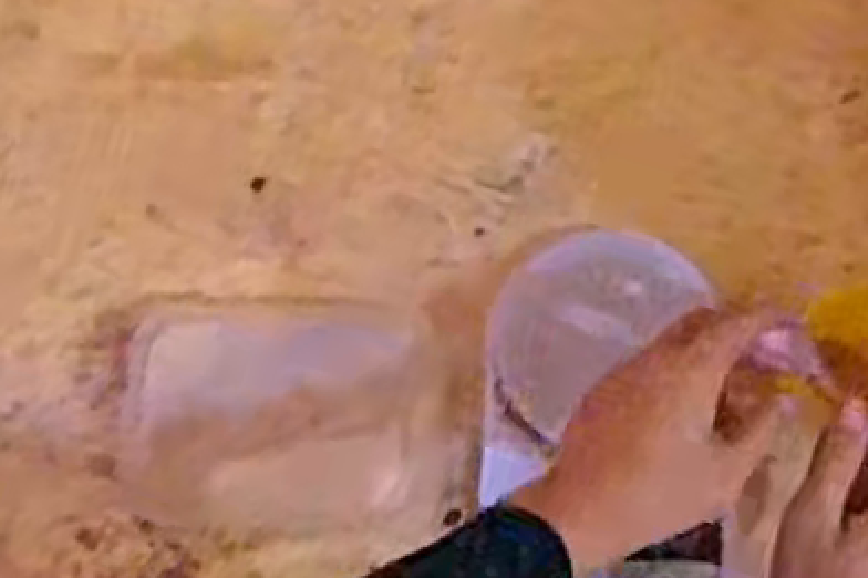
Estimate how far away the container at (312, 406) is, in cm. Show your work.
Edges: (124, 434), (465, 440)
True span: about 19.0 cm
Span in pixels = sqrt((465 - 124)^2 + (440 - 434)^2) = 341 px
Focal length: about 1380 px
Distance = focal length * true span / span in pixels = 1380 * 19.0 / 341 = 76.9 cm
